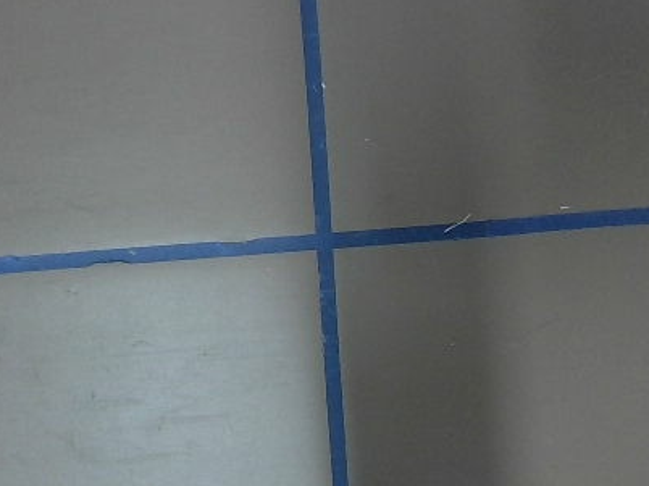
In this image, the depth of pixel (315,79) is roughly 17.9 inches.
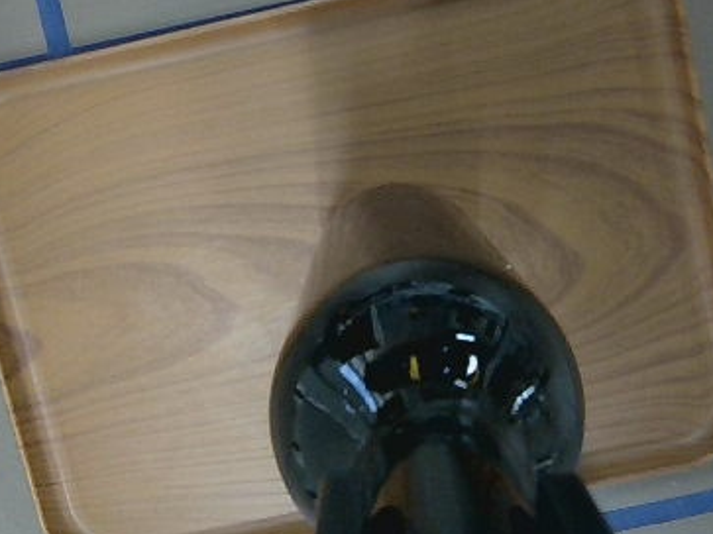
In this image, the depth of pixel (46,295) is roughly 15.7 inches.
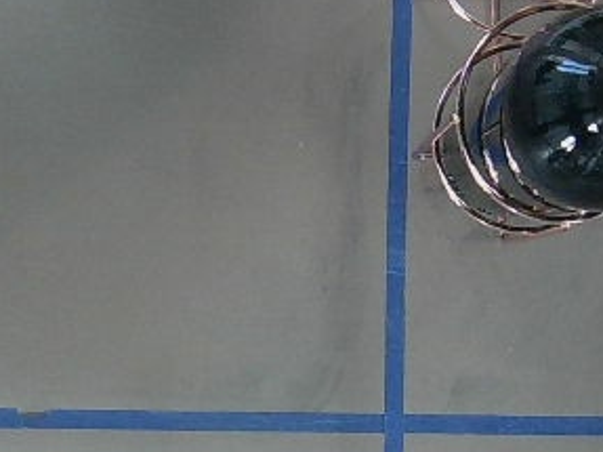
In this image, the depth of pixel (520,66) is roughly 13.8 inches.
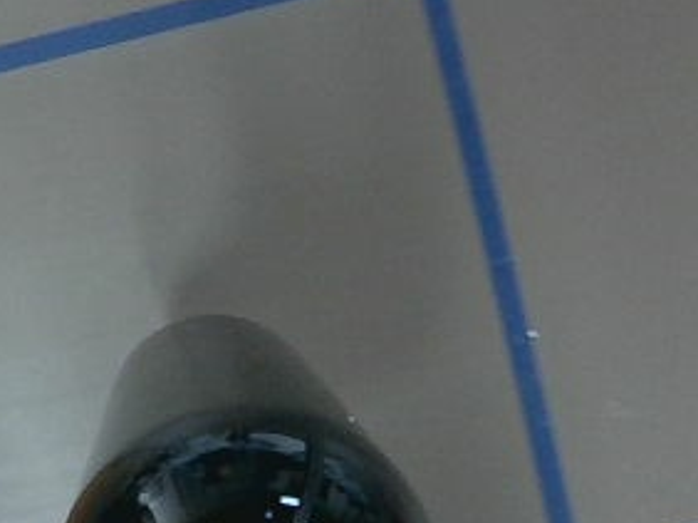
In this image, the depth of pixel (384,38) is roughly 17.6 inches.
